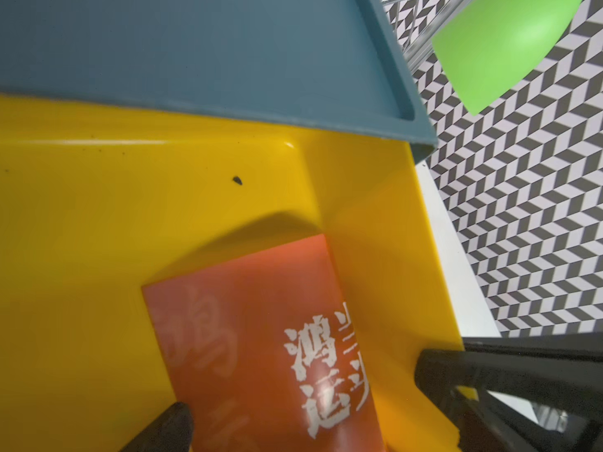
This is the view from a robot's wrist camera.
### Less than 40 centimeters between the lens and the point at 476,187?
Nope.

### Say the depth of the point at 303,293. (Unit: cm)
12.5 centimeters.

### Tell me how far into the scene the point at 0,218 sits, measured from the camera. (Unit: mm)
81 millimeters.

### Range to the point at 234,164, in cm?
13.1 centimeters.

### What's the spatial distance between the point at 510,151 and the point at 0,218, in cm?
67.3 centimeters.

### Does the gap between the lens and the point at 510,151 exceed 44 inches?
Nope.

